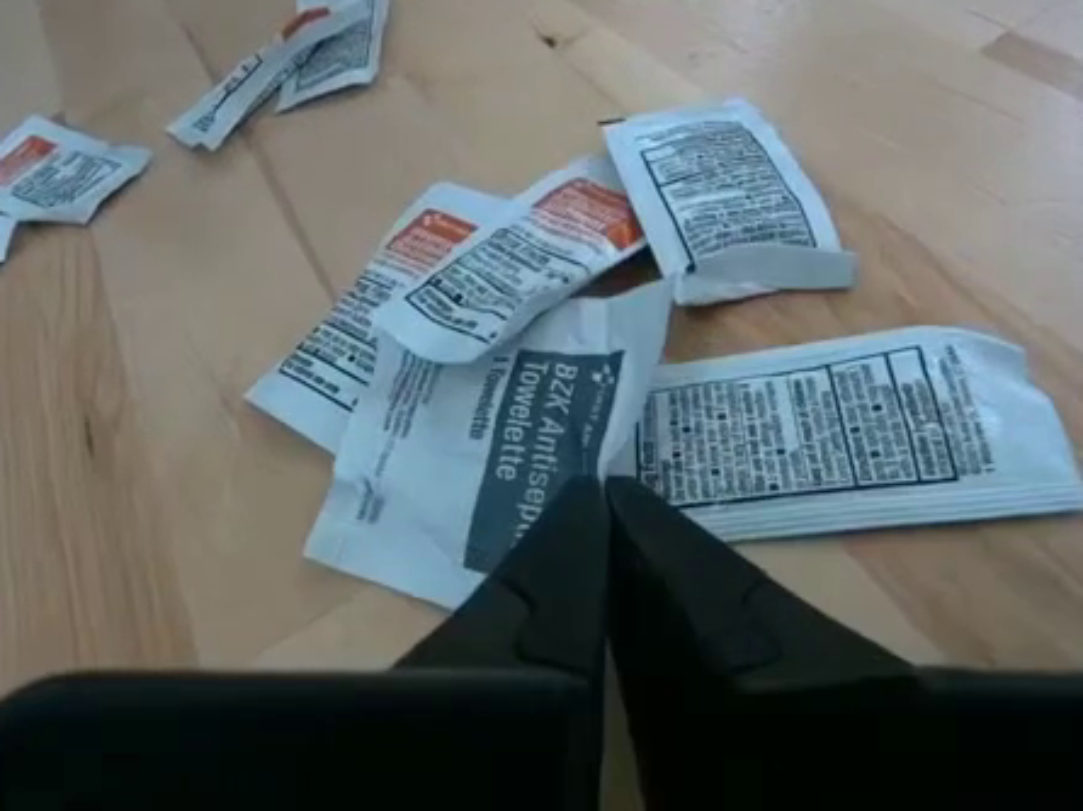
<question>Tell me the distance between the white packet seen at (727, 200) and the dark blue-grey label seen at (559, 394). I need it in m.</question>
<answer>0.049 m</answer>
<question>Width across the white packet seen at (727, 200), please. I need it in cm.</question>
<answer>3.1 cm</answer>
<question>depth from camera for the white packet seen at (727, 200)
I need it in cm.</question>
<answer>14.1 cm</answer>
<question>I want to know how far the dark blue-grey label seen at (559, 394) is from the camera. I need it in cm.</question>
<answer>12.6 cm</answer>
